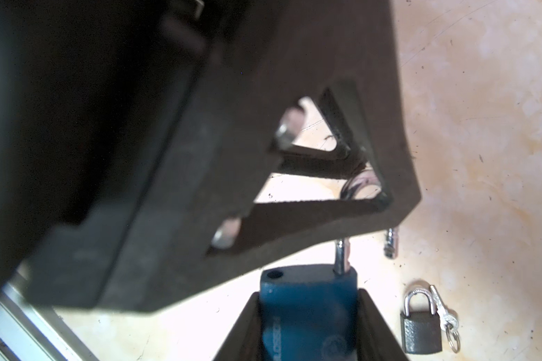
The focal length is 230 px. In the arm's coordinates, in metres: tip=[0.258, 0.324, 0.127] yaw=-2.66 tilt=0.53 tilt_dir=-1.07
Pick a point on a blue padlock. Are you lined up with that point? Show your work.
Blue padlock: at (308, 295)
Going straight down, the gripper lands at: (302, 307)
Error right in the image ≈ 0.003 m
Error up in the image ≈ 0.010 m
Image right, in the arm's axes = (cos(yaw), sin(yaw)) = (cos(-2.66), sin(-2.66)) = (-0.886, -0.463)
Image up, in the arm's axes = (-sin(yaw), cos(yaw)) = (0.463, -0.886)
Move = error right × image right + error up × image up = 0.003 × (-0.886, -0.463) + 0.010 × (0.463, -0.886) = (0.002, -0.010) m
Goal = tip + move = (0.258, 0.324) + (0.002, -0.010) = (0.260, 0.314) m
Distance to move = √(0.002² + (-0.010)²) = 0.010 m
Lined up (within 0.02 m)? 0.010 < 0.02, so yes
